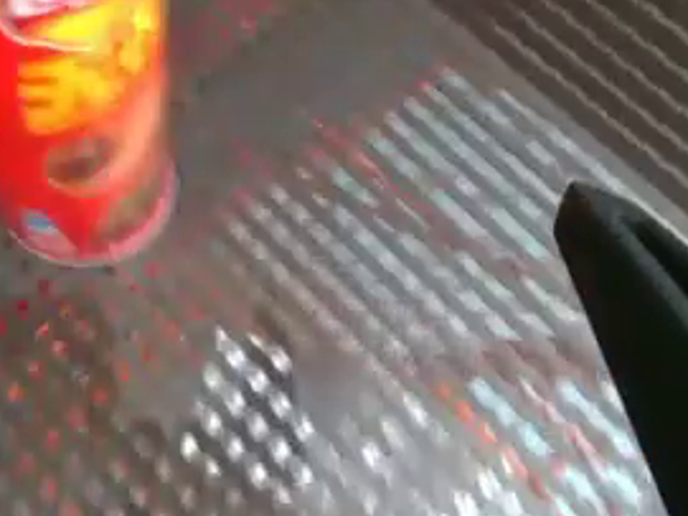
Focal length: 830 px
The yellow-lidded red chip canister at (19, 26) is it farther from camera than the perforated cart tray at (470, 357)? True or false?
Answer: false
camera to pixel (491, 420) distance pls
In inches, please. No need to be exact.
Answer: 12 in
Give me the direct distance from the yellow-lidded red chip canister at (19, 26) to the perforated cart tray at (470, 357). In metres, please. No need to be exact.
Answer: 0.21 m
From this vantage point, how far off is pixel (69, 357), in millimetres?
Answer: 289 mm
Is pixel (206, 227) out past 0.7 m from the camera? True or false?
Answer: false
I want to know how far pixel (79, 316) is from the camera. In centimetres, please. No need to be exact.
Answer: 29 cm
